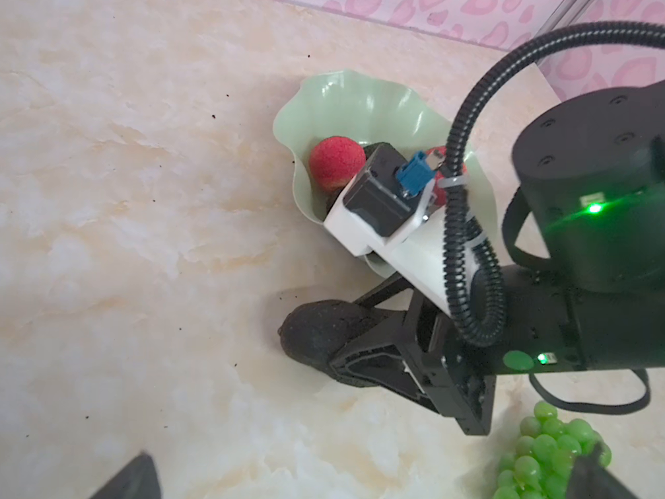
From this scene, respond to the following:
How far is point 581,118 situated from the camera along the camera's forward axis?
0.174 metres

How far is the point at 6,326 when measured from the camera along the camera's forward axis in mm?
283

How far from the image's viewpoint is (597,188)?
6.02 inches

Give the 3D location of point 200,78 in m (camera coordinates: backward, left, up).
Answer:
(-0.446, 0.131, 0.161)

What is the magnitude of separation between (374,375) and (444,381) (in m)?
0.077

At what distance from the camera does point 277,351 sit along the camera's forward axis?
1.116ft

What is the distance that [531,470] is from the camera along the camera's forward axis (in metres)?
0.325

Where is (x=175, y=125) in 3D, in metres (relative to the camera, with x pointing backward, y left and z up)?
(-0.404, 0.140, 0.105)

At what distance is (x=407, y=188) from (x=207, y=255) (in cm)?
19.4

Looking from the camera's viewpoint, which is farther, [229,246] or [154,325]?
[229,246]

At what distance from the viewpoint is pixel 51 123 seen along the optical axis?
35.9 cm

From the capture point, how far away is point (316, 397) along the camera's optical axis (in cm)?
33.6

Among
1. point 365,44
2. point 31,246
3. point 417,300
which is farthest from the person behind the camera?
point 365,44

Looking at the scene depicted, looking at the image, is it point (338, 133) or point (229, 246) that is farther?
point (338, 133)

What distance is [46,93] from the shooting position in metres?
0.369

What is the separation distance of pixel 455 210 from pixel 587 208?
0.170ft

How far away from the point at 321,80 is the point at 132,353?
27.2 centimetres

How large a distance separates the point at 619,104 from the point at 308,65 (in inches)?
16.39

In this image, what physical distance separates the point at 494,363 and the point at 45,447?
25.1 centimetres

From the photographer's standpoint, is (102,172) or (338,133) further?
(338,133)

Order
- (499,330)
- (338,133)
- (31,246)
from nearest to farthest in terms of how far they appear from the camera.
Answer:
(499,330)
(31,246)
(338,133)

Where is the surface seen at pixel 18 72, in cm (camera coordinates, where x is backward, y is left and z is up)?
(-36.9, 25.2, 13.5)

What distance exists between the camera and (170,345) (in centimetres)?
31.3
